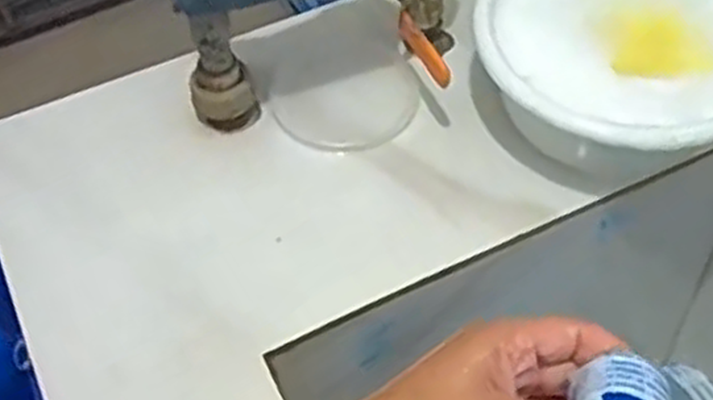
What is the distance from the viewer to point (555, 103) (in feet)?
1.88

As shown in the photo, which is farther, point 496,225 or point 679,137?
point 496,225

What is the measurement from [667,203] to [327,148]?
255 mm

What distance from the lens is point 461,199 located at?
0.61 metres

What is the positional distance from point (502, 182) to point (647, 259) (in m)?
0.17

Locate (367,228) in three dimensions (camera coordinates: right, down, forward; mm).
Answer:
(7, 19, 595)

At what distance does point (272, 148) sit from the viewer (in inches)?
25.21

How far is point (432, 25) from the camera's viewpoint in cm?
67.0

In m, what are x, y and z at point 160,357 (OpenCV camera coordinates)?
(-0.127, 0.101, 0.562)

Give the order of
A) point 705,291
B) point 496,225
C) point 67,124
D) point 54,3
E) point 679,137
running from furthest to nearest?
point 54,3 > point 705,291 > point 67,124 > point 496,225 > point 679,137

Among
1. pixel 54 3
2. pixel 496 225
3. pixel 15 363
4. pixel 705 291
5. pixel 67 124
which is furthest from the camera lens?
pixel 54 3

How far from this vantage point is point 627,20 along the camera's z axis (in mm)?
609

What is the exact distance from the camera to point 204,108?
62.9 cm

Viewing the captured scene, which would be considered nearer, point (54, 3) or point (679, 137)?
point (679, 137)

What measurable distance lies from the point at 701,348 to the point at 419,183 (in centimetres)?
47.2

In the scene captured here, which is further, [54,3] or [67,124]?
[54,3]

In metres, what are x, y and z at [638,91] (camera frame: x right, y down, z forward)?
(0.185, -0.071, 0.576)

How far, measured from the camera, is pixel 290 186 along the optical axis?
62.1 centimetres

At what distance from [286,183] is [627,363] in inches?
12.76

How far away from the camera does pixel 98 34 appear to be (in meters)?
1.93

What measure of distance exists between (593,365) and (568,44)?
0.30 m

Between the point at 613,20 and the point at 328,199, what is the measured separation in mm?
233

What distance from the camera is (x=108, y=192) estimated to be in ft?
2.09
